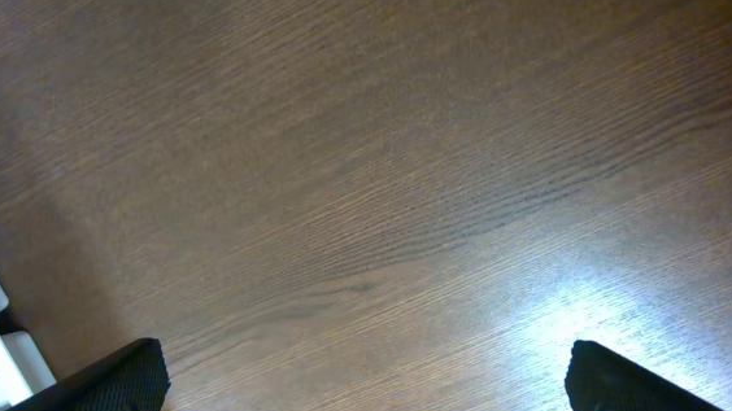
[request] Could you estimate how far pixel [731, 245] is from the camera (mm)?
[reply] 305
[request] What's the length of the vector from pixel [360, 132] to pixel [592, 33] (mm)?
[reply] 173
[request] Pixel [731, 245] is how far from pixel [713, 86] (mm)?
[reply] 115
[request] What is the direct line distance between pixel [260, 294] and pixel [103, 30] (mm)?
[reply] 223
